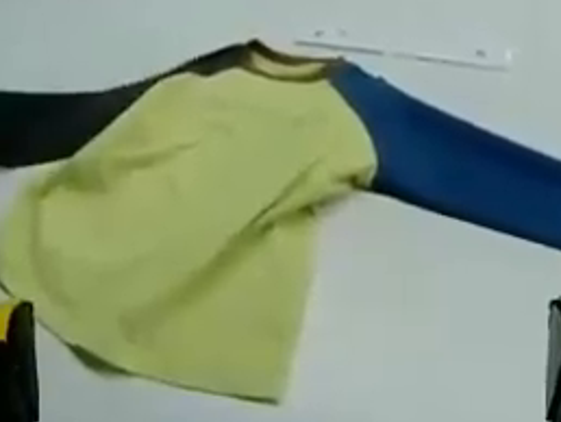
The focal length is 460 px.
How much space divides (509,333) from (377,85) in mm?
324

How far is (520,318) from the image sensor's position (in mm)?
298

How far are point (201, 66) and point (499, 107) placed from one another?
37.6 cm

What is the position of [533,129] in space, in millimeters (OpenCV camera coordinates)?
(266, -74, 428)

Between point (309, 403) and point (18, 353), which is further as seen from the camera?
point (309, 403)

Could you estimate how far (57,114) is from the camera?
0.539 m

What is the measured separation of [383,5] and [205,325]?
0.571 metres

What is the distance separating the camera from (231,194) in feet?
1.351

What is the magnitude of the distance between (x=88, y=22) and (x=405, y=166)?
674 mm

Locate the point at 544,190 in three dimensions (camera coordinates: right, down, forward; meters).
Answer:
(0.235, -0.008, 0.366)

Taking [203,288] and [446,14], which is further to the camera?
[446,14]

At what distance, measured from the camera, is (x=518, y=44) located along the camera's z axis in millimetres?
545

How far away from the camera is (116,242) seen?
39.2 centimetres

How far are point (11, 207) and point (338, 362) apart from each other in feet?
1.210

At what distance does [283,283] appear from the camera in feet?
1.151

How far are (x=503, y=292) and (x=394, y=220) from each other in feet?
0.367

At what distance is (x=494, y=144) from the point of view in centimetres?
41.0

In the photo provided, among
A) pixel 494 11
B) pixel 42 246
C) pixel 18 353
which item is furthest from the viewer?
pixel 494 11

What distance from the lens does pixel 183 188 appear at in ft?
1.412

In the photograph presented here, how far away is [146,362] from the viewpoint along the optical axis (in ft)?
1.038

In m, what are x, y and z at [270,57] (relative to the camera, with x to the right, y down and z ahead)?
(-0.013, -0.199, 0.577)

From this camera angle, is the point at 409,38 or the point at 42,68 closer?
the point at 409,38

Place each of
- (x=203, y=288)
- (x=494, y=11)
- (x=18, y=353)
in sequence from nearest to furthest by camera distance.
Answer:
(x=18, y=353) < (x=203, y=288) < (x=494, y=11)
